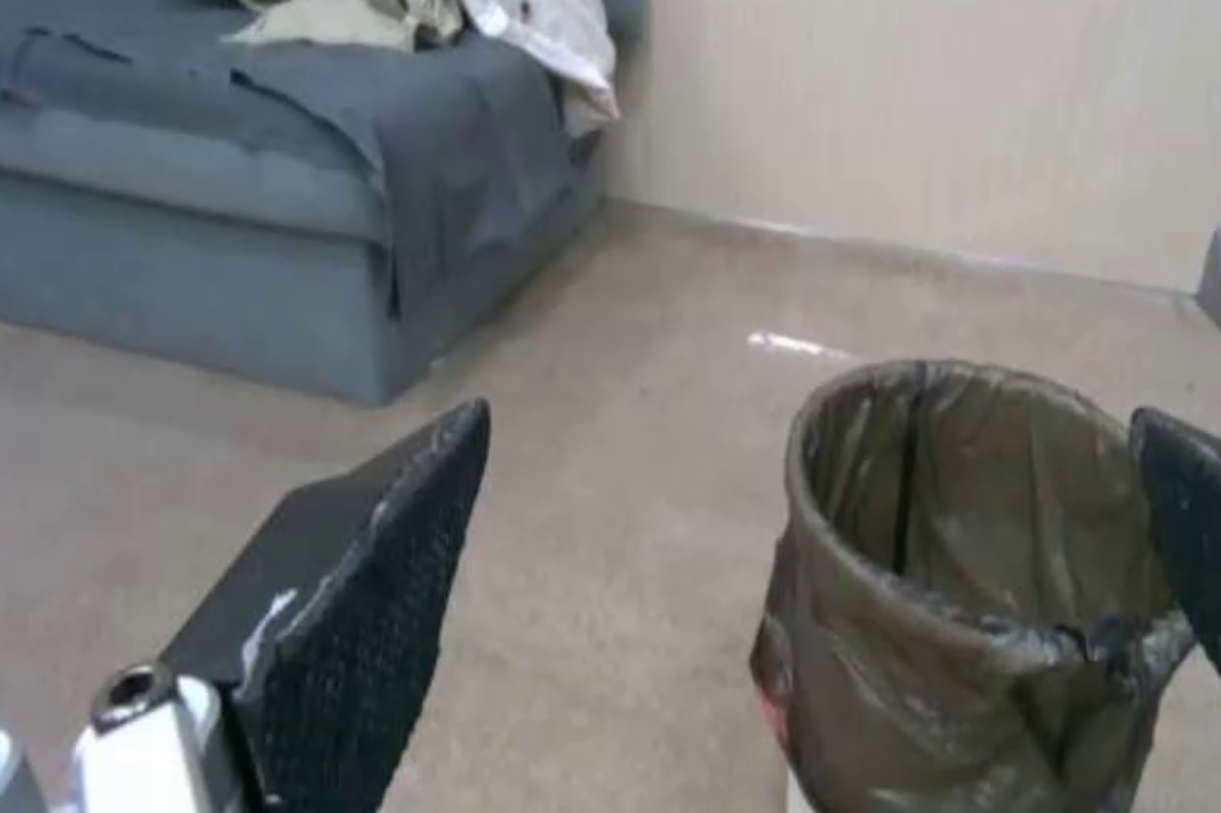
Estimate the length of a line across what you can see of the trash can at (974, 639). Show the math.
Real size ≈ 23.6 cm
Opposite edges: (764, 603), (1173, 675)
Size in the image = √((1173 − 764)² + (675 − 603)²) = 415 px
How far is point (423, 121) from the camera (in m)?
0.905
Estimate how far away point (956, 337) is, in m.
1.260
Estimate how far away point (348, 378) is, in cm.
95.3
